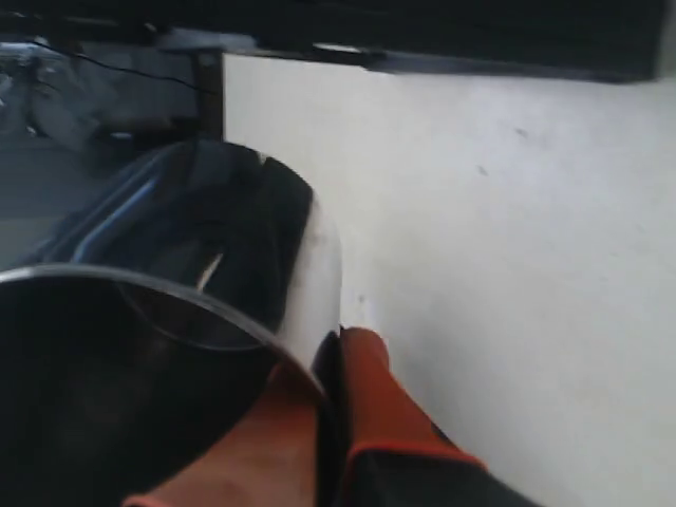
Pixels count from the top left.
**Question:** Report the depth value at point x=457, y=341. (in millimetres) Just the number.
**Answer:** 369

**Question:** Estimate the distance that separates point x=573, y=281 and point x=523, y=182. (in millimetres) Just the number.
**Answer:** 64

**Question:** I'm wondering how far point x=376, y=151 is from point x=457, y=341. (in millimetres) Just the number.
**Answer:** 175

